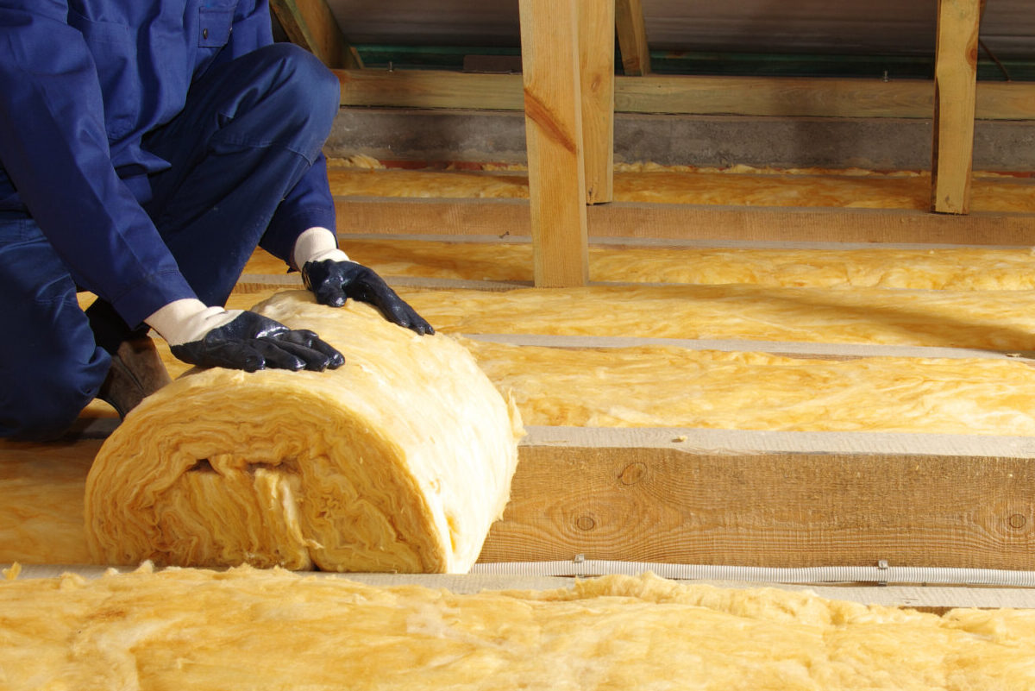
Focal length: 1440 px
Q: What distance is the worker's left glove at (348,280) from the camera at (meters)? Format: JSON
A: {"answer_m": 1.92}
Q: Along the viewing direction, how far away is the spot at pixel (67,89) (meters)? Format: JSON
A: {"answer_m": 1.71}
Q: Is the dark work boot more in the foreground than the yellow insulation roll? Format: JSON
A: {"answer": false}
Q: How far is the dark work boot at (133,374) from the yellow insulation roll at (311,458) (meters)? Format: JSON
A: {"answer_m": 0.48}
Q: please estimate depth for the worker's right glove at (238,338)
In meters, please. Format: JSON
A: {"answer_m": 1.67}
Q: How far off is the spot at pixel (655,540) from whoever took this picture (meters)? Format: JSON
A: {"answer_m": 1.88}
Q: Roughly how far is the worker's right glove at (238,338) from the spot at pixel (655,540) in the actual scene (meters)? Format: JSON
A: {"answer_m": 0.60}
Q: dist the spot at pixel (67,89) to the worker's left glove at (348,280) (meters)? Format: JSON
A: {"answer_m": 0.43}
